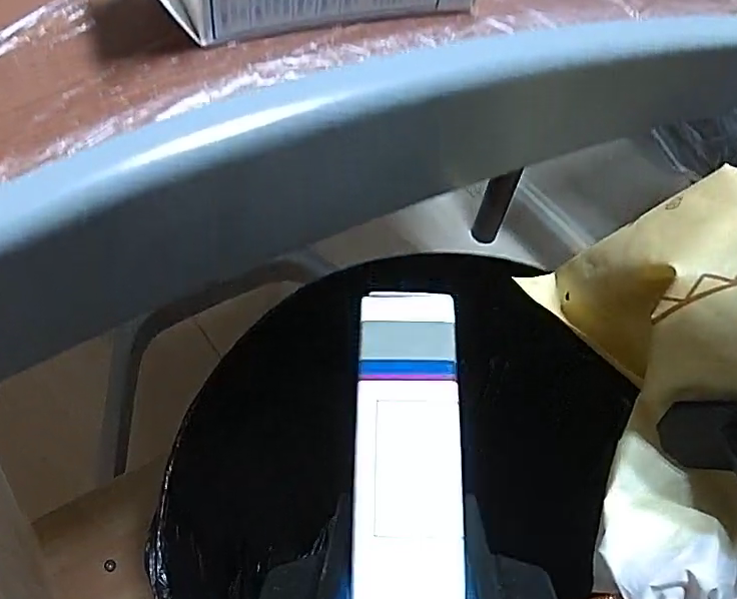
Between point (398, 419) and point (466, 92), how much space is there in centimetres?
6.4

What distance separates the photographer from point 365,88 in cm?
10.6

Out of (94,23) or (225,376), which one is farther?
(225,376)

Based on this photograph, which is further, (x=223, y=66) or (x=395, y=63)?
(x=223, y=66)

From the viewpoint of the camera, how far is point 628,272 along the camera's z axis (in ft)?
0.457

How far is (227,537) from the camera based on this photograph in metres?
0.199

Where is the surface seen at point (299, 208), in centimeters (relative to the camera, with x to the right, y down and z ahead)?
(-1.3, -1.8, 11.9)

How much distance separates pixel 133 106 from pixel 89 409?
2.879 feet

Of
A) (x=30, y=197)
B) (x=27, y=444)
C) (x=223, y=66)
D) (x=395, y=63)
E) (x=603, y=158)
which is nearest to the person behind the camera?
(x=30, y=197)

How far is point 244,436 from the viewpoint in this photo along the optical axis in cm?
21.8

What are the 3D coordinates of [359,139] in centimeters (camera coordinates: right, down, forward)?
(-0.2, -3.0, 11.2)

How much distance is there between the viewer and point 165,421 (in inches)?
34.49

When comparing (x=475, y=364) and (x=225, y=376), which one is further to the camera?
(x=475, y=364)

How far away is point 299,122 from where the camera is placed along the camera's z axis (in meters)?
0.102

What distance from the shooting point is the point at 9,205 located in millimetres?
84

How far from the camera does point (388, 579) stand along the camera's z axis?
0.086 metres

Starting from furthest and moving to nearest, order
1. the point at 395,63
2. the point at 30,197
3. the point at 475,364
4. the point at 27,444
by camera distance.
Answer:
the point at 27,444 > the point at 475,364 > the point at 395,63 > the point at 30,197

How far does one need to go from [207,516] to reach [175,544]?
1.6 cm

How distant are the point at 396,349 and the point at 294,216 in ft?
0.114

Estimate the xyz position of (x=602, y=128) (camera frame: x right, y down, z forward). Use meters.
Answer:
(0.062, -0.048, 0.154)

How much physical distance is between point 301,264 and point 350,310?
0.631 metres

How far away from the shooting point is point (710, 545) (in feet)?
0.380

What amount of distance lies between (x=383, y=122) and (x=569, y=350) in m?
0.183
